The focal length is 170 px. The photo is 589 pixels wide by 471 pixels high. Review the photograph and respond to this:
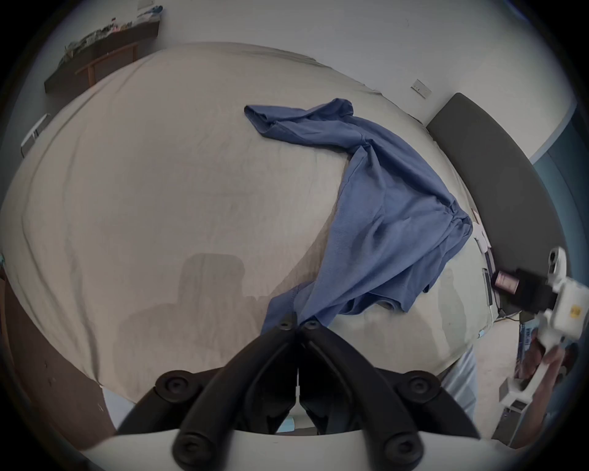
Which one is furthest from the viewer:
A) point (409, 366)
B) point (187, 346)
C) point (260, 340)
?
point (409, 366)

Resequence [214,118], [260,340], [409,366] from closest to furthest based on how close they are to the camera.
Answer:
[260,340] → [409,366] → [214,118]

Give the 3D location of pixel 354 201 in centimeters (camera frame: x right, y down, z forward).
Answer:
(7.0, -4.2, 19.7)

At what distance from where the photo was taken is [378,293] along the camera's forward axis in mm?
153

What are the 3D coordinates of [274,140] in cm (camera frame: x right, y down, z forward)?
(-2.7, -12.8, 20.9)

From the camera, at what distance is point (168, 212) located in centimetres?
12.8

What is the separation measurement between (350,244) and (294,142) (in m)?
0.15

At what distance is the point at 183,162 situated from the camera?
0.15 meters

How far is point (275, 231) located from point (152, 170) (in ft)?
0.49

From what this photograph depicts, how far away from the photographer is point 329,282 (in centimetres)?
13.6

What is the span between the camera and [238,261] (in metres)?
0.14

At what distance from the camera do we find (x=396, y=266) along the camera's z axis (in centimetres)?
16.0

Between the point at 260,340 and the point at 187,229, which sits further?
the point at 187,229

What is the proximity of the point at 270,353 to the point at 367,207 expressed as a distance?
7.23 inches

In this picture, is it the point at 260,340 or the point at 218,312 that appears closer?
the point at 260,340

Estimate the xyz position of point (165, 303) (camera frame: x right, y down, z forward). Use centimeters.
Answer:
(-10.0, 5.2, 10.5)

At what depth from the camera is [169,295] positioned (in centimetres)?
10.7

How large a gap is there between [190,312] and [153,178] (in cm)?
13.6

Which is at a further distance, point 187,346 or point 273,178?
point 273,178

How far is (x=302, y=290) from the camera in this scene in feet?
0.44

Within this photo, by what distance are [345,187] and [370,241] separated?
0.08 meters

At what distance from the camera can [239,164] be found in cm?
17.2

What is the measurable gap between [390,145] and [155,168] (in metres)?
0.37
